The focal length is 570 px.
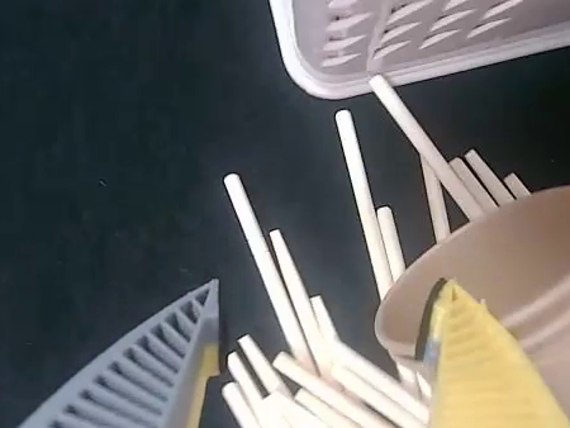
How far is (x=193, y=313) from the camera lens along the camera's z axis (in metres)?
0.12

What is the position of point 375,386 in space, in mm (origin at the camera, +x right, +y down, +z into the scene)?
(32, 62, 204)

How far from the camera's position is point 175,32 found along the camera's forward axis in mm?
218

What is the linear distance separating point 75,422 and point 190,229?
128 mm

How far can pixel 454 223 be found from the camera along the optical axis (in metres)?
0.21

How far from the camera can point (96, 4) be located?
0.724 ft

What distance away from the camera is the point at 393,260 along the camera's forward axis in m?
0.21

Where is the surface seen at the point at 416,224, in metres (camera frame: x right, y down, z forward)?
(0.048, 0.004, 0.209)

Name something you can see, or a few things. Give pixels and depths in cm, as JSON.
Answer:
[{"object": "chopstick", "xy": [270, 269], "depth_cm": 20.9}]

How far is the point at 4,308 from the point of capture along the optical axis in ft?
0.71

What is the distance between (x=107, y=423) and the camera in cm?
9.0

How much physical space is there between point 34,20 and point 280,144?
10.5 centimetres

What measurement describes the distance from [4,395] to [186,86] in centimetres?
13.4

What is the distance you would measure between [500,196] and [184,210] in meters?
0.12

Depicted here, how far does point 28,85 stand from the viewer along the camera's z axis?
221mm
